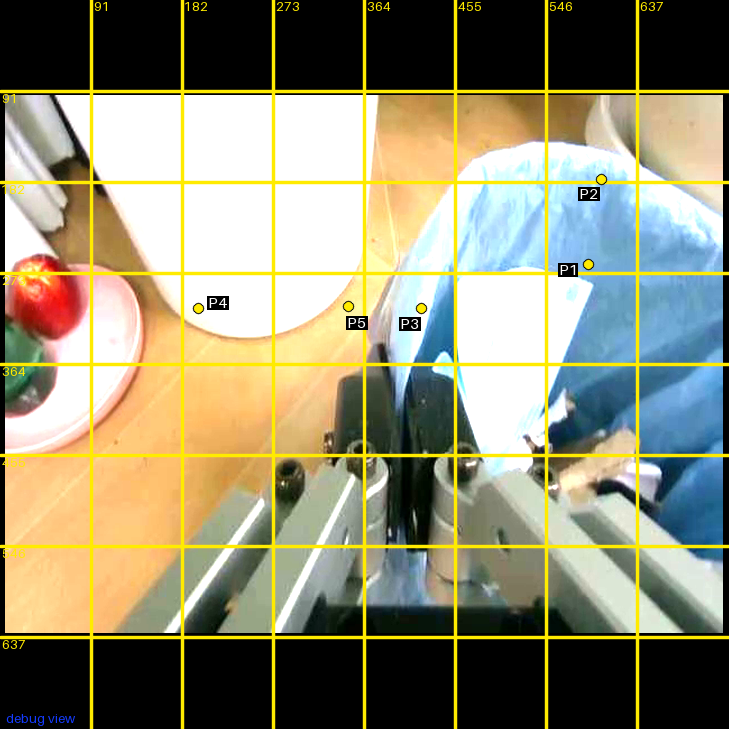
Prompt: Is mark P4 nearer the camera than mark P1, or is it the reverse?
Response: mark P1

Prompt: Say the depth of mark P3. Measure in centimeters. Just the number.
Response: 12.4

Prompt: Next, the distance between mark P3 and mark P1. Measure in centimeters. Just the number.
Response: 13.8

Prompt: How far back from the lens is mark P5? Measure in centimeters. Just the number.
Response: 53.9

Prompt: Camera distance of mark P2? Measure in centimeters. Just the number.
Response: 17.8

